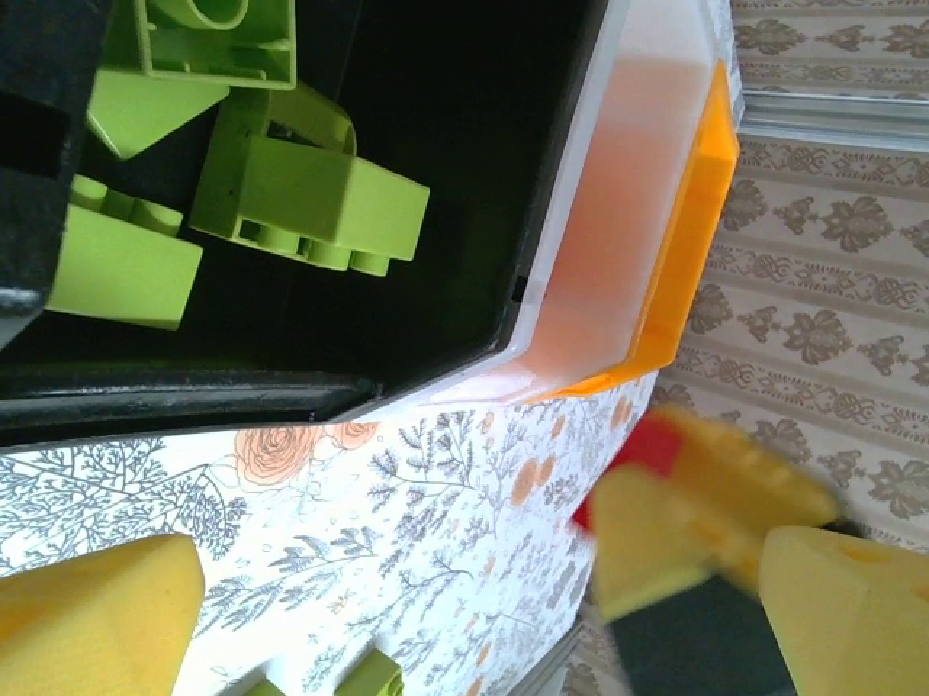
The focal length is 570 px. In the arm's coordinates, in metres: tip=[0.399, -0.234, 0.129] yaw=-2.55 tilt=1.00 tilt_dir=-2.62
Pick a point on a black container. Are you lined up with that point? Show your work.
Black container: pixel (459, 90)
Where the gripper would land if lowered straight down: (214, 420)
Offset right in the image ≈ 0.095 m
Offset up in the image ≈ 0.062 m
Image right, in the arm's axes = (cos(yaw), sin(yaw)) = (cos(-2.55), sin(-2.55)) = (-0.830, -0.558)
Image up, in the arm's axes = (-sin(yaw), cos(yaw)) = (0.558, -0.830)
Move = offset right · image right + offset up · image up = 0.095 · (-0.830, -0.558) + 0.062 · (0.558, -0.830) = (-0.044, -0.104) m
New position = tip + move = (0.399, -0.234) + (-0.044, -0.104) = (0.355, -0.338) m
Distance to move = √((-0.044)² + (-0.104)²) = 0.113 m
Lined up (within 0.02 m)? 0.113 ≥ 0.02, so no
